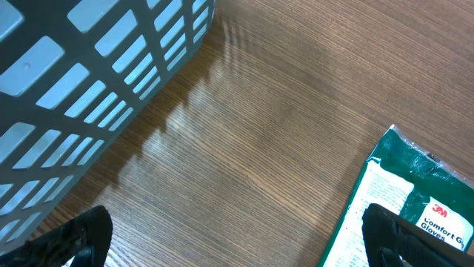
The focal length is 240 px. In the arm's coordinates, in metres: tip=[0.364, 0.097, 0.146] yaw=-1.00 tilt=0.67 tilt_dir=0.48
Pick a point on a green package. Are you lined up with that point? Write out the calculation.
Green package: pixel (409, 182)
Going straight down, the gripper lands at: (226, 198)
Error right in the picture ≈ 0.197 m
Error up in the picture ≈ 0.018 m
Picture right, in the arm's axes = (cos(yaw), sin(yaw)) = (cos(-1.00), sin(-1.00)) = (0.540, -0.841)
Picture up, in the arm's axes = (-sin(yaw), cos(yaw)) = (0.841, 0.540)
Move = error right * picture right + error up * picture up = 0.197 * (0.540, -0.841) + 0.018 * (0.841, 0.540) = (0.122, -0.156) m
Goal = tip + move = (0.364, 0.097) + (0.122, -0.156) = (0.486, -0.059) m
Distance to move = sqrt(0.122^2 + (-0.156)^2) = 0.198 m
Lined up (within 0.02 m)? 0.198 >= 0.02, so no
